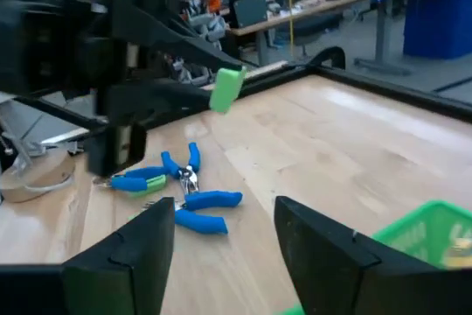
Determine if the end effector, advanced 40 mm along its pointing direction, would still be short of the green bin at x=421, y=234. Yes
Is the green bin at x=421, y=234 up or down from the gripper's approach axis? Down
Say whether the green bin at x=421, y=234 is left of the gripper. No
